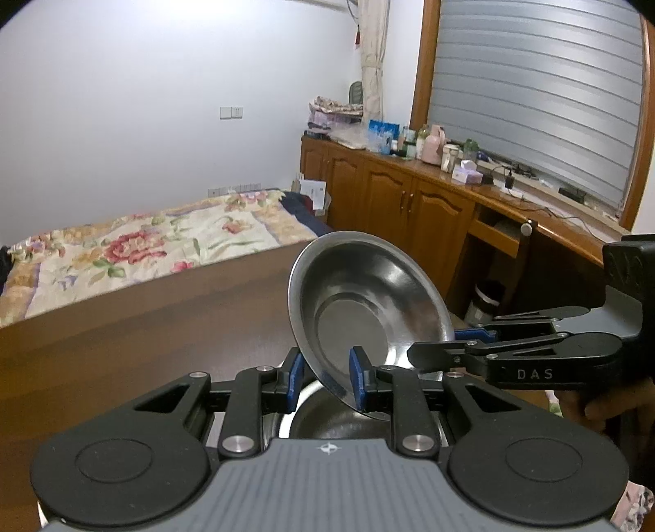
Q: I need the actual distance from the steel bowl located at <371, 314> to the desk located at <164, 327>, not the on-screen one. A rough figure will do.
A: 253 mm
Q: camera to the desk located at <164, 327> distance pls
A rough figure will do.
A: 325 mm
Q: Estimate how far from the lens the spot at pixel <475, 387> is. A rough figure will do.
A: 86 mm
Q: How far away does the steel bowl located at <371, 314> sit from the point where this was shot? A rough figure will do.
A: 223 mm
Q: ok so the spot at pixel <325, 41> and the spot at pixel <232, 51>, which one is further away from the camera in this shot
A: the spot at pixel <325, 41>
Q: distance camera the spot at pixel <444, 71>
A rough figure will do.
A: 1516 mm
